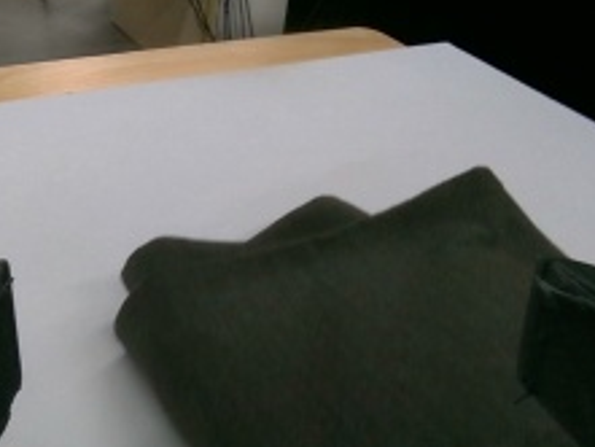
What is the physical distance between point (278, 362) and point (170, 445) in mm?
51

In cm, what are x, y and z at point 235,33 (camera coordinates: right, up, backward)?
(-19.3, 57.5, -179.4)

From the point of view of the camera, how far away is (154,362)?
22.0 centimetres

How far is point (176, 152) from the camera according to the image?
362 mm

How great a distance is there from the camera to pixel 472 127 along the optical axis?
1.571 feet

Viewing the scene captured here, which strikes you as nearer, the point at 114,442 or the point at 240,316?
the point at 114,442

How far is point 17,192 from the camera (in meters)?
0.30

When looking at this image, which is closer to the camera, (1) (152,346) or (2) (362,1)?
(1) (152,346)

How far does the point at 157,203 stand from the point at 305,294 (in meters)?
0.11

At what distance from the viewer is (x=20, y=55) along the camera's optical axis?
1.72m

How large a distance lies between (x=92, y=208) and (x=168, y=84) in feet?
0.53

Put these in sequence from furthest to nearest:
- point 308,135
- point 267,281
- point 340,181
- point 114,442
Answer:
point 308,135, point 340,181, point 267,281, point 114,442

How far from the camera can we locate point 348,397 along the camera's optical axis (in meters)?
0.22

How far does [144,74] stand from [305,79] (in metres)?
0.13

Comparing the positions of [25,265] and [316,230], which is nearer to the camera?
[25,265]

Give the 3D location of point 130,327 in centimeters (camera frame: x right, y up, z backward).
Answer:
(-6.8, -4.2, -23.0)

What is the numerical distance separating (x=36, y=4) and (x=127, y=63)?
1.90m

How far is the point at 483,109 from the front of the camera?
0.51m

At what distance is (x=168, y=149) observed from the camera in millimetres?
362

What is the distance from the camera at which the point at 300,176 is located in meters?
0.37

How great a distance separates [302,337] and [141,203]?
130 millimetres

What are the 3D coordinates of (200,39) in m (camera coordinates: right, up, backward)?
(-0.281, 0.529, -1.679)

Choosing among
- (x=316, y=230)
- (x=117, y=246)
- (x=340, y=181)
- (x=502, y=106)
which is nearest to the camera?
(x=117, y=246)
